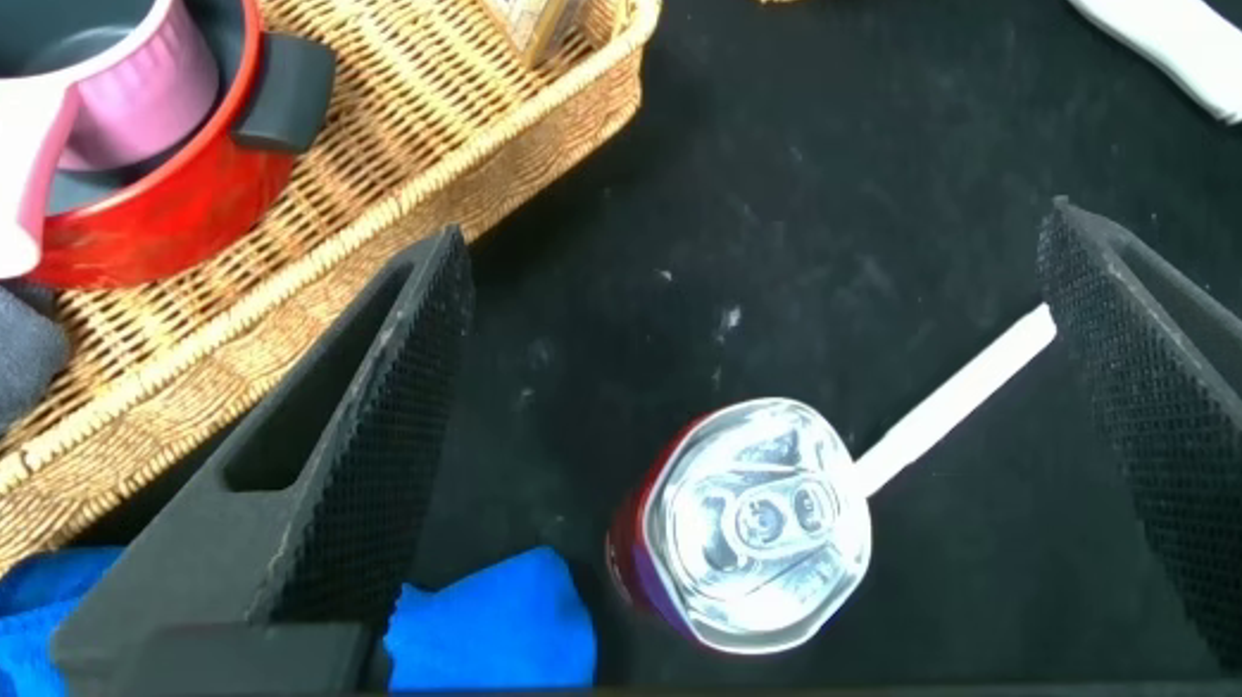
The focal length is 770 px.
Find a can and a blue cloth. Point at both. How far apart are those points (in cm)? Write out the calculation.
Can: at (741, 526), depth ~ 16.9 cm
Blue cloth: at (498, 633), depth ~ 24.5 cm
Difference in the image plane ~ 9.5 cm
Depth difference = 24.5 - 16.9 = 7.6 cm
Straight-line distance = sqrt(difference in the image plane**2 + depth difference**2) = sqrt(9.5**2 + 7.6**2) = 12.2 cm
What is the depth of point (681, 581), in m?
0.166
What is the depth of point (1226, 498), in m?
0.081
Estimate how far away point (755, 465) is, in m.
0.176
